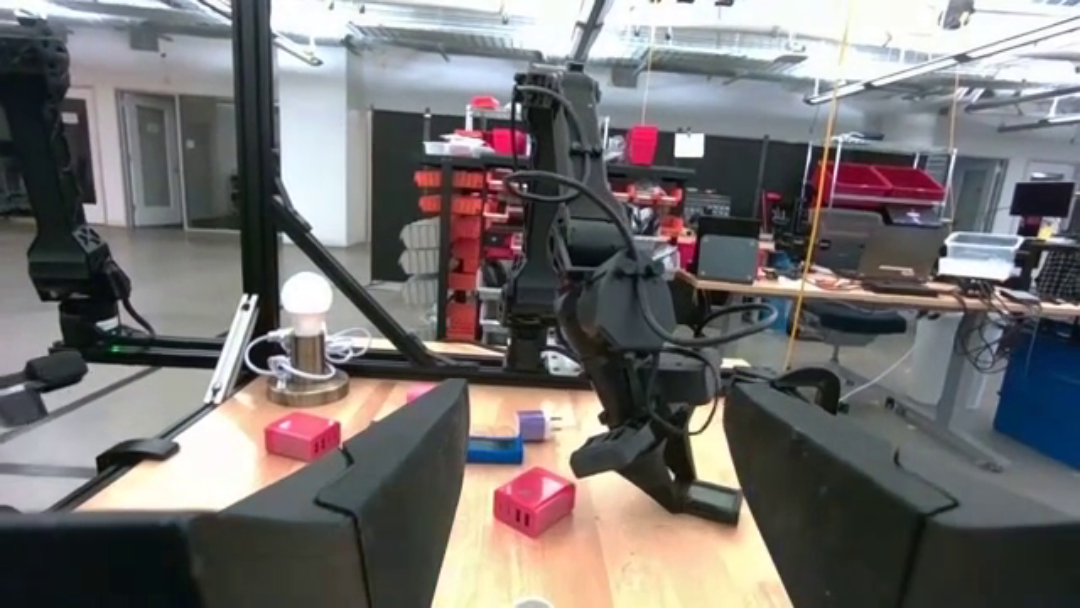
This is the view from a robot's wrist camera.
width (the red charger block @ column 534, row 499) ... 6.1 cm
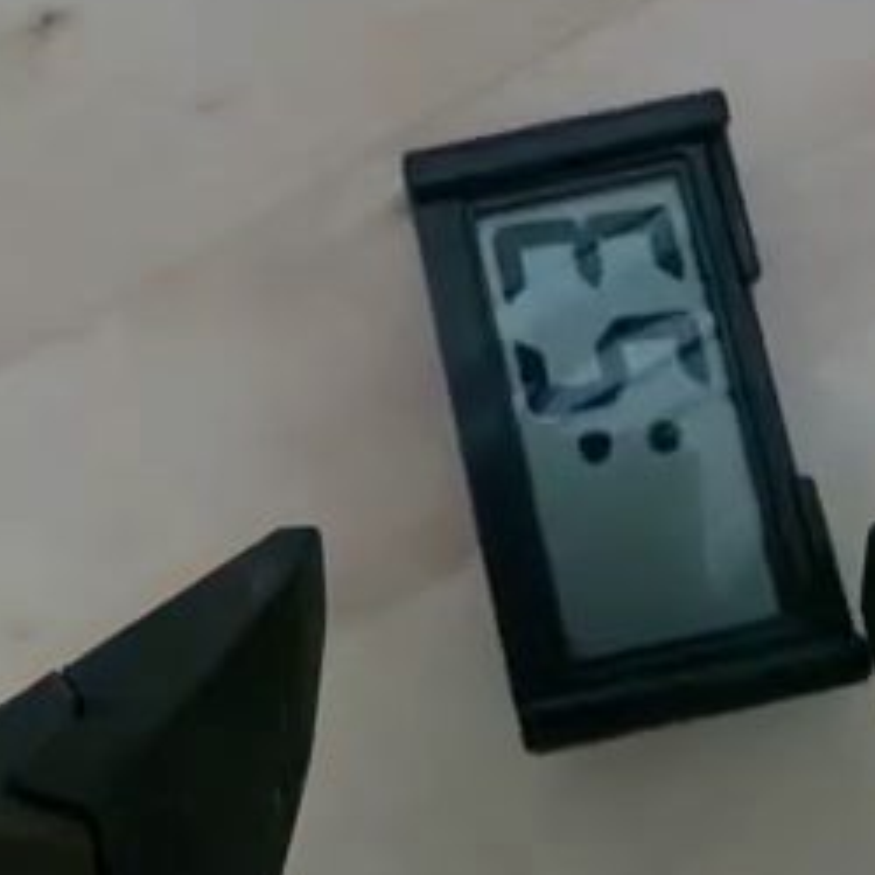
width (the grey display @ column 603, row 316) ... 2.2 cm
